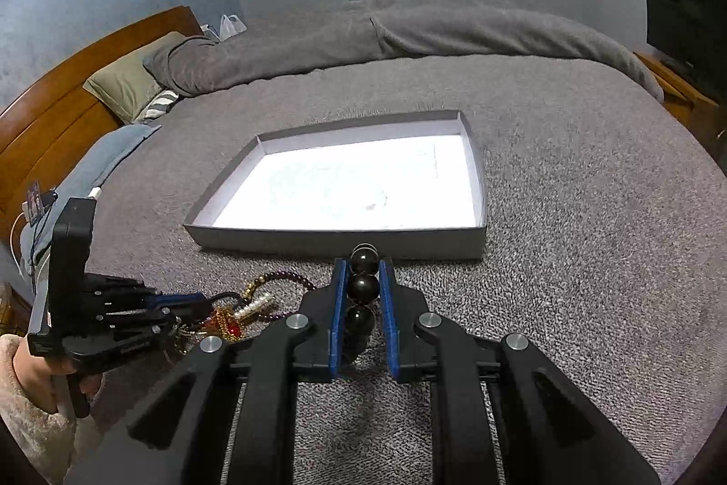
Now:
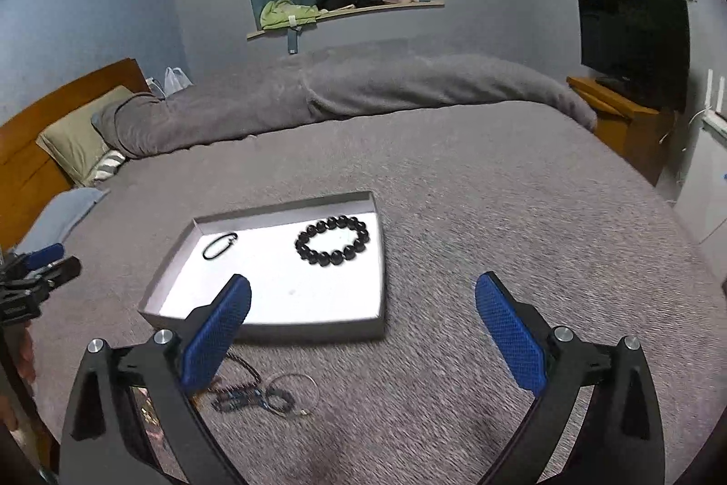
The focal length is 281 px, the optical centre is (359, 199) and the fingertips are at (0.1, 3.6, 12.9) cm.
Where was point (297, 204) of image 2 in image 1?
[376, 120]
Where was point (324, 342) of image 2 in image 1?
[410, 261]
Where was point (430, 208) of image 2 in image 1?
[519, 137]
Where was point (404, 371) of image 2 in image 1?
[506, 299]
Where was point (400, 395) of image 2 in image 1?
[502, 327]
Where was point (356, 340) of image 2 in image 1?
[448, 260]
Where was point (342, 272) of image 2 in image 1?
[430, 187]
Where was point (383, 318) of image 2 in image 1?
[483, 234]
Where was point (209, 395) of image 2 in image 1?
[259, 323]
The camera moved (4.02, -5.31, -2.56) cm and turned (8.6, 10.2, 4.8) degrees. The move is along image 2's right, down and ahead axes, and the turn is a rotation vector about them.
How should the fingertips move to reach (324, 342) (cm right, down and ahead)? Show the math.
Match in image 1: (410, 261)
Lens distortion: too large to triangulate
Depth by eye ≈ 23.1 cm
Right of the camera ≈ -3.2 cm
Down from the camera ≈ 13.0 cm
From the fingertips = (right, down, depth) − fingertips = (-3.2, 13.0, 23.1) − (0.1, 3.6, 12.9) = (-3.3, 9.4, 10.2) cm
Between the fingers? no
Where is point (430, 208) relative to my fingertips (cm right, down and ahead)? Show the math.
Match in image 1: (519, 137)
Lens distortion: too large to triangulate
Depth by eye ≈ 36.0 cm
Right of the camera ≈ 9.3 cm
Down from the camera ≈ 1.1 cm
From the fingertips = (right, down, depth) − fingertips = (9.3, 1.1, 36.0) − (0.1, 3.6, 12.9) = (9.2, -2.5, 23.1) cm
Between the fingers? no
